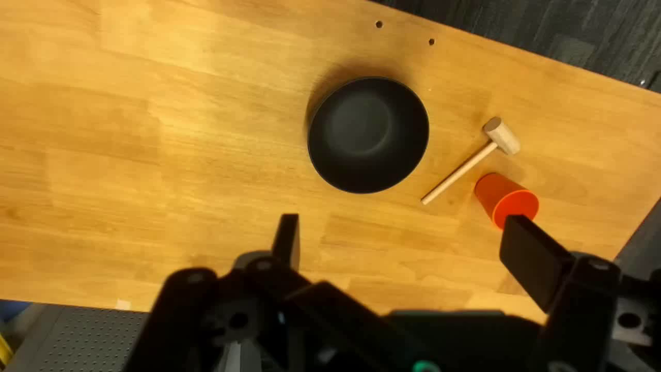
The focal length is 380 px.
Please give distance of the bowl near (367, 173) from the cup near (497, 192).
21.7 cm
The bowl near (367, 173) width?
17.3 cm
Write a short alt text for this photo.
A black bowl, a small wooden mallet and an orange cup on a wooden table, seen from above a robot gripper.
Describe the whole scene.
A light wooden tabletop is seen from above, with a round black bowl near the middle and a small wooden mallet and an orange cup to its right. The black fingers of a gripper reach in from the bottom of the view. Darker surfaces show beyond the table's edges.
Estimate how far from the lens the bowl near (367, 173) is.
59.8 cm
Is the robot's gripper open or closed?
The gripper is open, with a wide gap between its two fingers.
